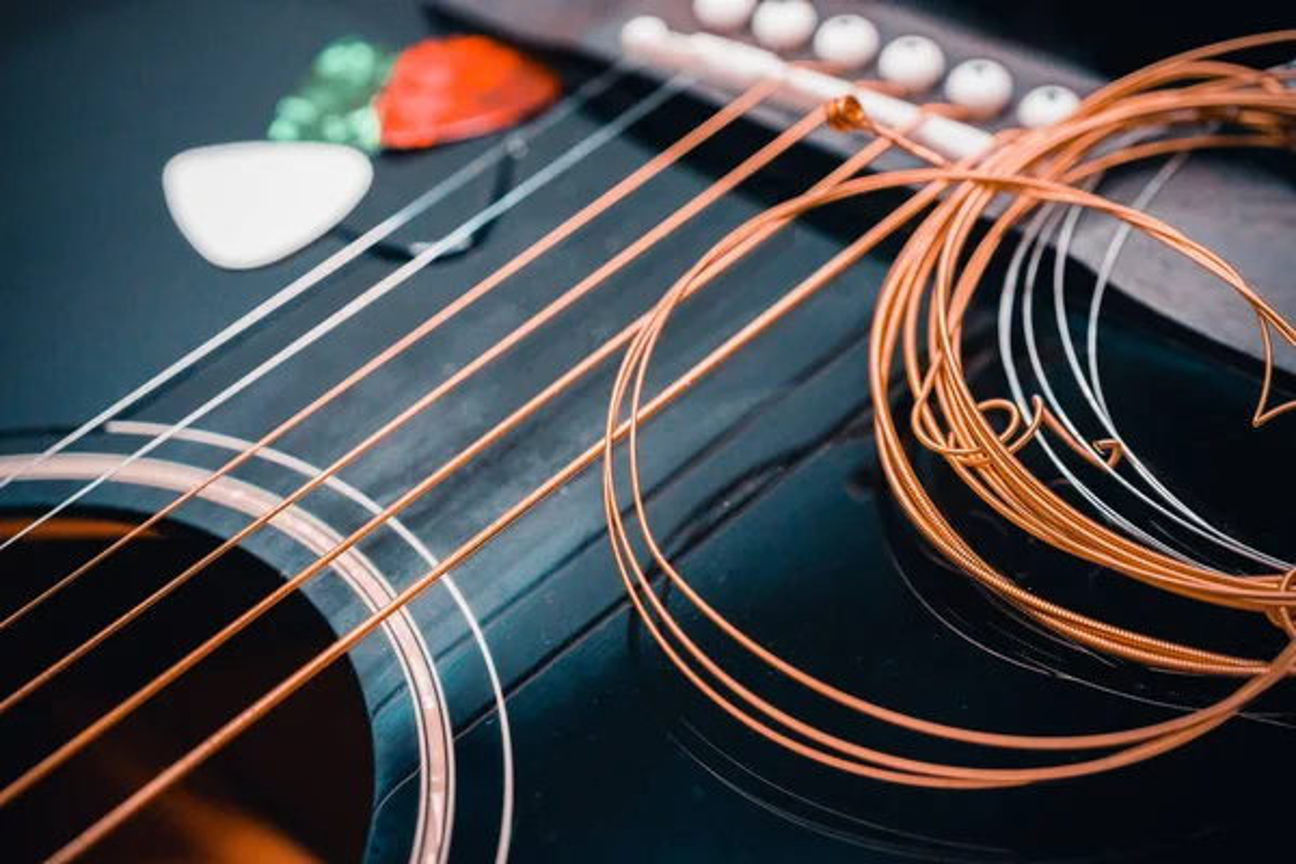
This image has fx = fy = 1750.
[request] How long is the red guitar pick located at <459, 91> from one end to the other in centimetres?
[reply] 2.8 centimetres
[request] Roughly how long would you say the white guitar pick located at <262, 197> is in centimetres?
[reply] 3.0 centimetres
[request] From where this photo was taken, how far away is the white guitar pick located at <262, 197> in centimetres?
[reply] 25.3 centimetres
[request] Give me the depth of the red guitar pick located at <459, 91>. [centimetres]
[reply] 26.3 centimetres
